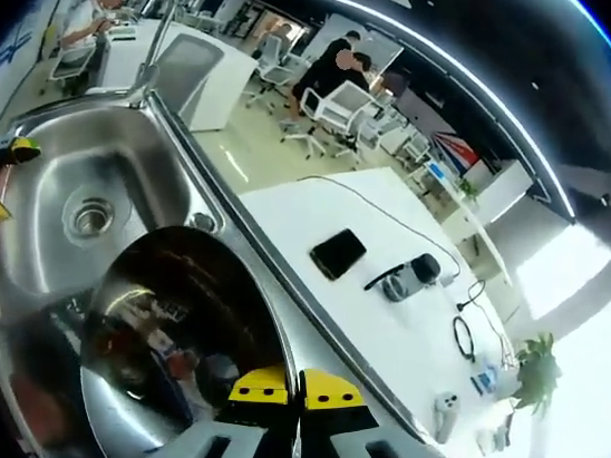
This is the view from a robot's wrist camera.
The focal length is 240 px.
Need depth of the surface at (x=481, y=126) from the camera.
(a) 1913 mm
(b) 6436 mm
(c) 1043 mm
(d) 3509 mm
d
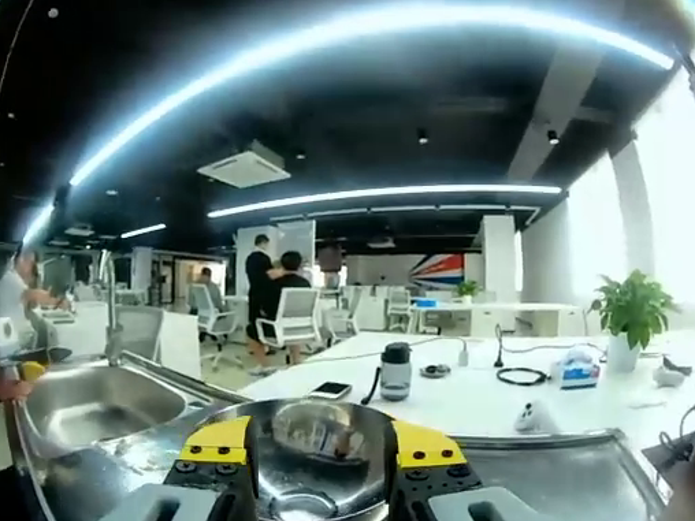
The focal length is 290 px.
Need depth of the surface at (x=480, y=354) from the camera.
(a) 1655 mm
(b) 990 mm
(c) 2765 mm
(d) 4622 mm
b
